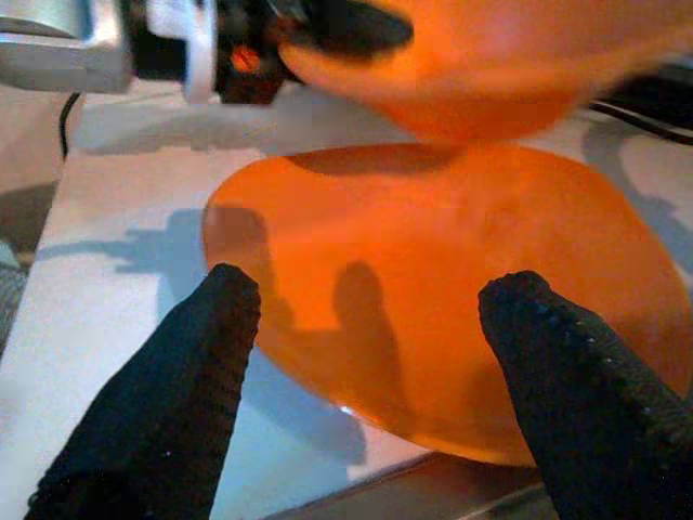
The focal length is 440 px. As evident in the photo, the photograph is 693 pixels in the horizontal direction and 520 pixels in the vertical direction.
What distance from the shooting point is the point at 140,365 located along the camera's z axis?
66mm

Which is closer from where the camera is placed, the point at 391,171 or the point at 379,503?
the point at 379,503

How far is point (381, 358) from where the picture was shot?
172 millimetres

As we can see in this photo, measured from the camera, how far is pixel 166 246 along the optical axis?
23.9 centimetres

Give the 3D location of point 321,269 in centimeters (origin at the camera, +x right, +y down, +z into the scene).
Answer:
(-1.1, 0.8, 21.2)

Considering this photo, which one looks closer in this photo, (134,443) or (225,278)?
(134,443)

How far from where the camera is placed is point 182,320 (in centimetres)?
7.6

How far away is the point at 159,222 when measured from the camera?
25.7 centimetres

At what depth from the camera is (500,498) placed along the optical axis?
134mm

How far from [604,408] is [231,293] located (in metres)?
0.068

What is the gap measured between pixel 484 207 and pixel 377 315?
0.102 metres

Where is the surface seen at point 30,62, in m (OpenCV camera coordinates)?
(-0.119, -0.072, 0.167)

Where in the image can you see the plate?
[454, 291]

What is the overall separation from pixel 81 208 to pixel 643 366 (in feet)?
0.970

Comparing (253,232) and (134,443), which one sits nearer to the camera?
(134,443)

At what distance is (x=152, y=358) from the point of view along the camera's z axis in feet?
0.221

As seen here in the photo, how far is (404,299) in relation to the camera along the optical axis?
0.662ft

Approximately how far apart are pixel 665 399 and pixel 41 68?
8.49 inches
